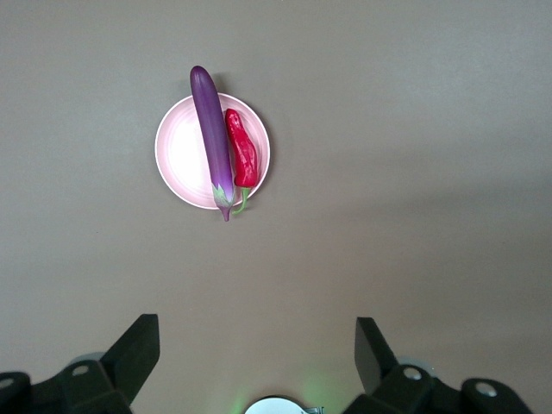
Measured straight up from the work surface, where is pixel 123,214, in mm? 0
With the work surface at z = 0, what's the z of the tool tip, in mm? 456
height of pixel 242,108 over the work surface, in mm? 17
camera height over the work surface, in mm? 602
